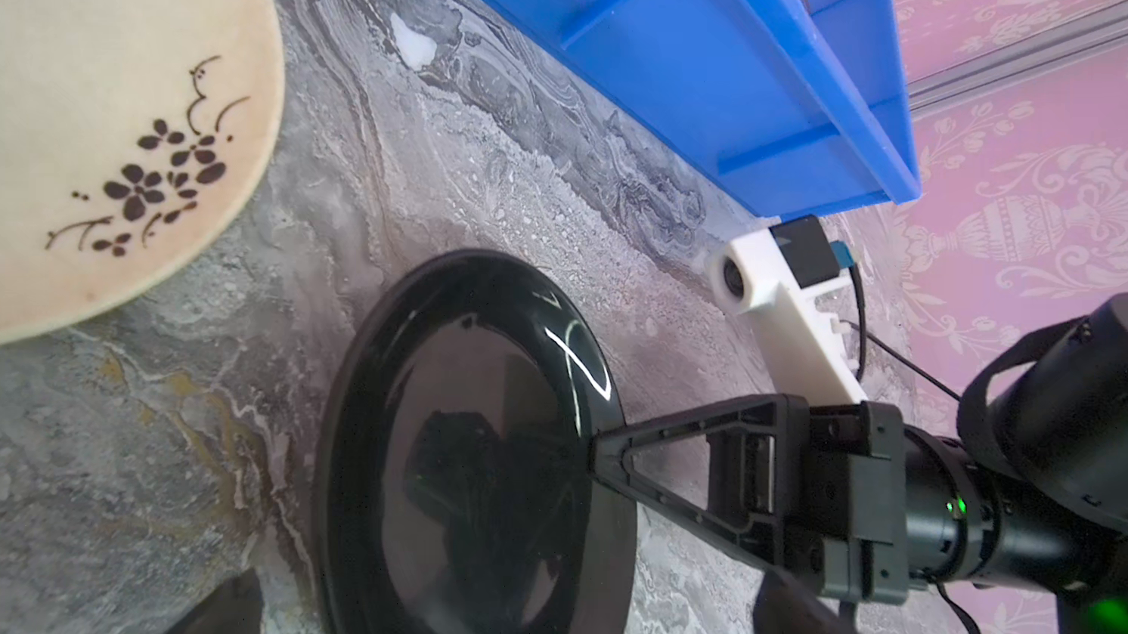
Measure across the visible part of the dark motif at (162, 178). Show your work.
True size ≈ 2.0 cm
Edges: (137, 156), (195, 208)
Size in the image = √((195 - 137)² + (208 - 156)²) = 78 px
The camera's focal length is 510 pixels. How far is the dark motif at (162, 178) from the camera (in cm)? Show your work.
Depth = focal length × true size / size in the image = 510 × 2.0 / 78 = 13.1 cm
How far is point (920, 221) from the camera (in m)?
0.72
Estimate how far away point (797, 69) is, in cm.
23.3
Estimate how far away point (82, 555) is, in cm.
11.6
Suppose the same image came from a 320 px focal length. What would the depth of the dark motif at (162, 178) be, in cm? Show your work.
Depth = focal length × true size / size in the image = 320 × 2.0 / 78 = 8.2 cm
